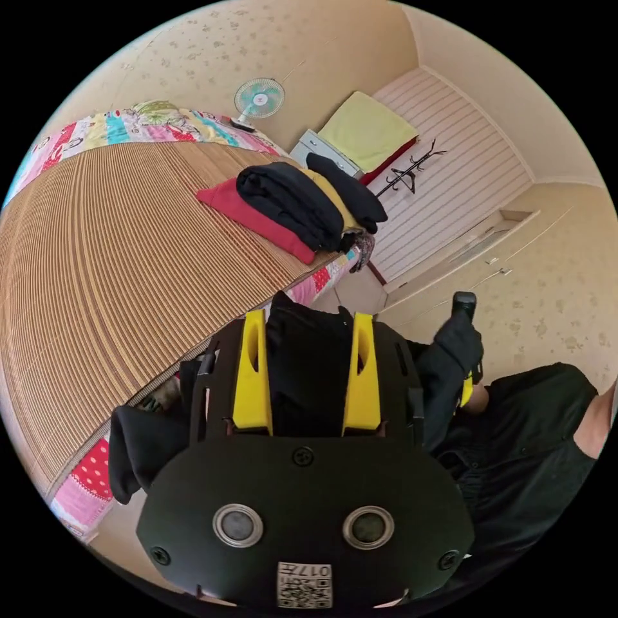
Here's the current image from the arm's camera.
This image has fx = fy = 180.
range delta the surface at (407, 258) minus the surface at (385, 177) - 54.3 cm
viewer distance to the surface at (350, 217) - 62.5 cm
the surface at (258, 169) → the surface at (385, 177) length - 232.1 cm
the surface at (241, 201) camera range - 40.5 cm
